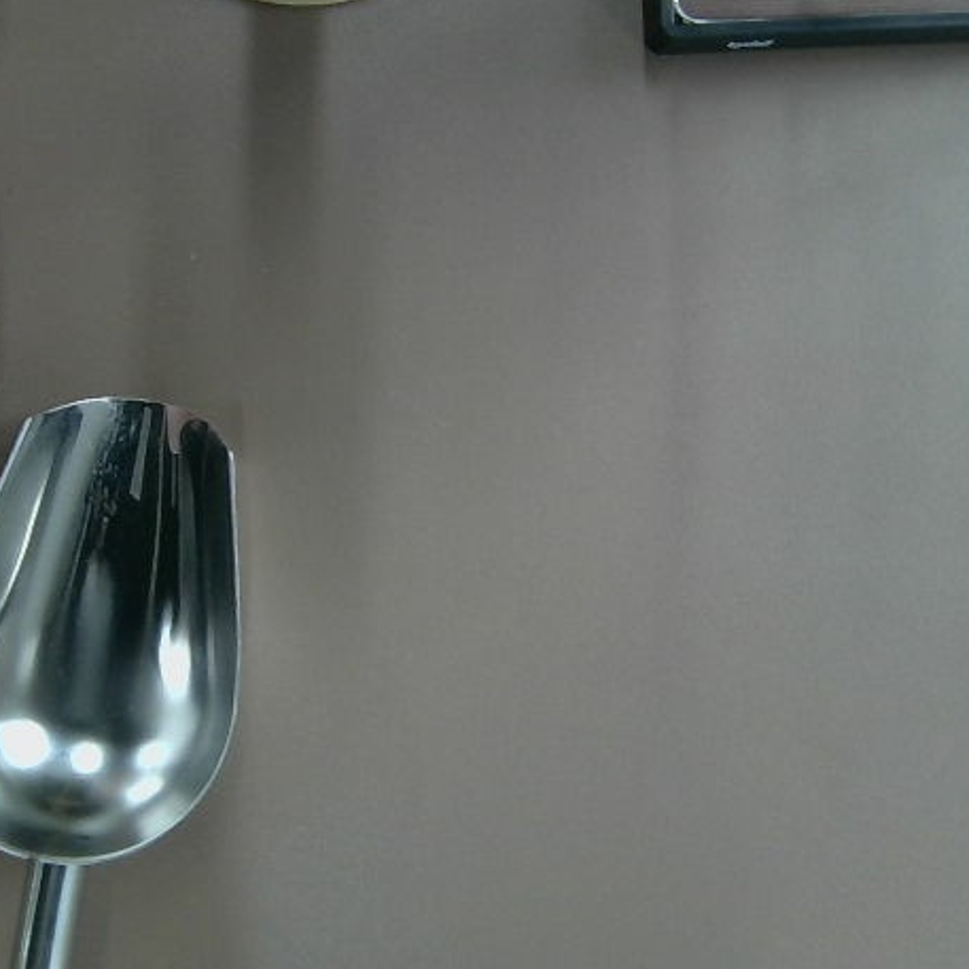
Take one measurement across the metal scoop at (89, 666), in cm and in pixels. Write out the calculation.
Real span: about 14.9 cm
Opposite edges: (29, 856), (172, 408)
Span in pixels = sqrt((172 - 29)^2 + (856 - 408)^2) = 470 px
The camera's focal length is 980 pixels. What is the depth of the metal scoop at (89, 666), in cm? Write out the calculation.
Depth = focal length * real span / span in pixels = 980 * 14.9 / 470 = 31.1 cm
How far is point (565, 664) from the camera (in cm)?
35.4
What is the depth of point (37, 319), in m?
0.345
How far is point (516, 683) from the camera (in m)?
0.354
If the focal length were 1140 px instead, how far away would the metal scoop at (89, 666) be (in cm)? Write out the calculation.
Depth = focal length * real span / span in pixels = 1140 * 14.9 / 470 = 36.1 cm
